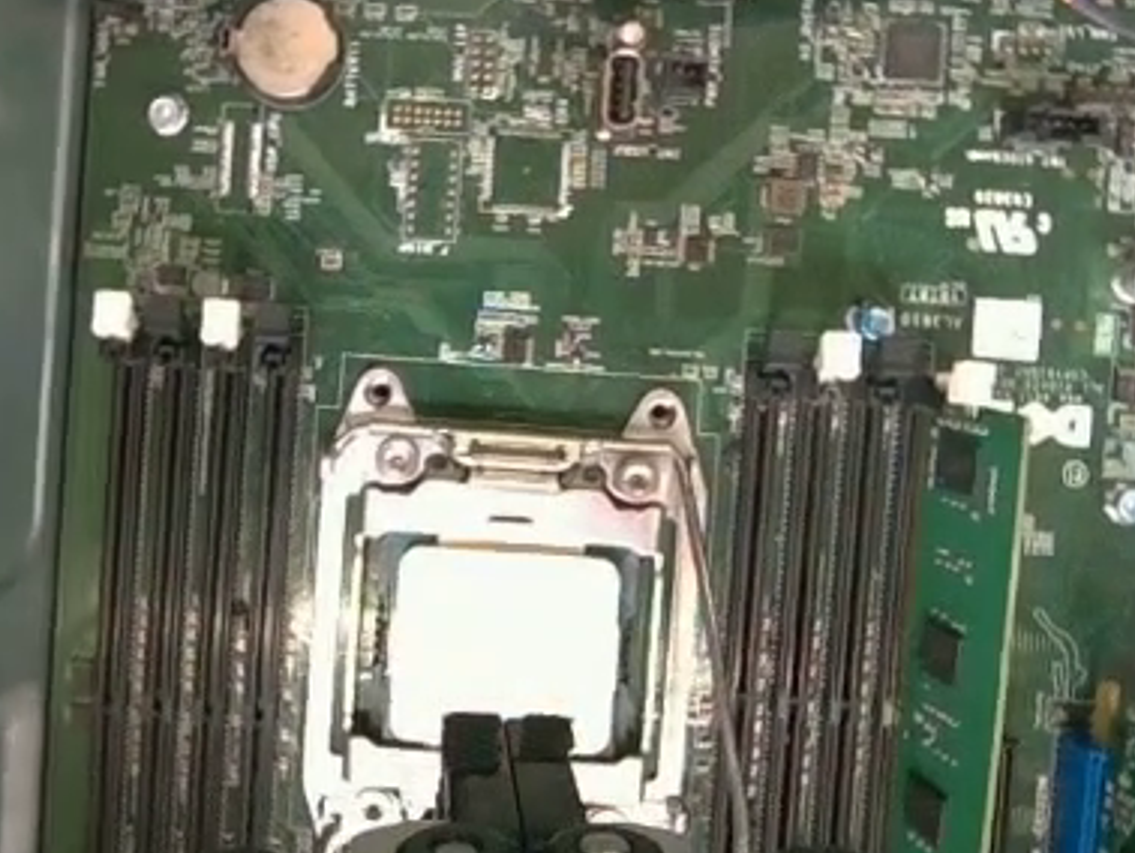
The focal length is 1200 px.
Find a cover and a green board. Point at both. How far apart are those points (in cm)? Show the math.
Cover: at (499, 461), depth: about 23.1 cm
Green board: at (508, 172), depth: about 23.6 cm
Offset in the image plane: about 5.6 cm
Depth offset = 23.6 - 23.1 = 0.5 cm
Total distance = sqrt(offset in the image plane^2 + depth offset^2) = sqrt(5.6^2 + 0.5^2) = 5.6 cm
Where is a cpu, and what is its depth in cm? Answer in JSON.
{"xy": [505, 635], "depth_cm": 22.9}
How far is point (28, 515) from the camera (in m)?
0.229
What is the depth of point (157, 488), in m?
0.238
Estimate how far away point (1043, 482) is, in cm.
23.3
